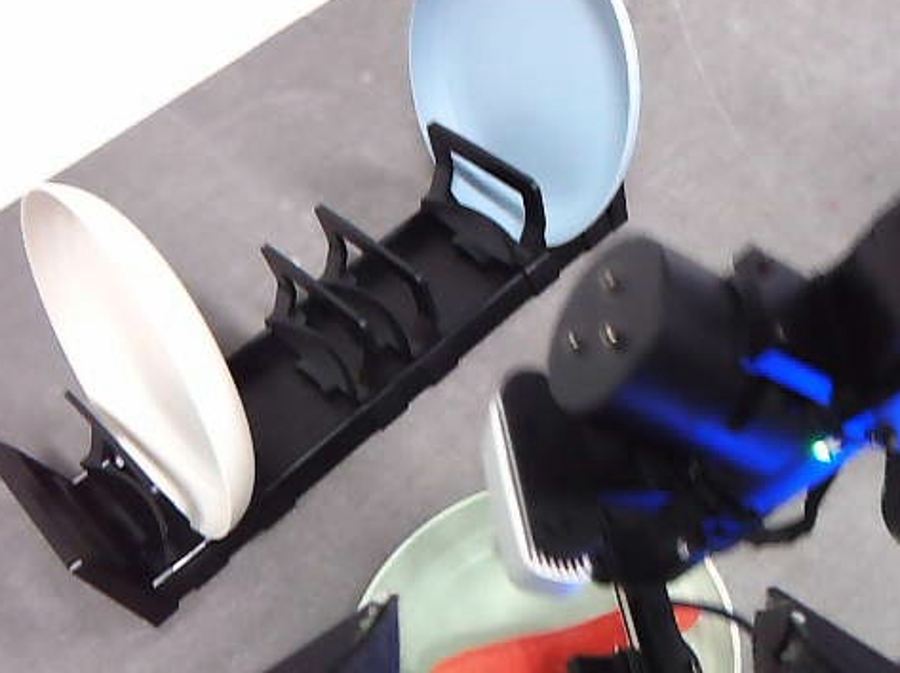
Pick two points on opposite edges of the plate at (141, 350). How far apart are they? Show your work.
Physical size ≈ 18.1 cm
Opposite edges: (50, 185), (235, 524)
Size in the image = sqrt((235 - 50)^2 + (524 - 185)^2) = 386 px
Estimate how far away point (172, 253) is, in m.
0.667
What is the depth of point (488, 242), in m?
0.602
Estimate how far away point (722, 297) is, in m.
0.243
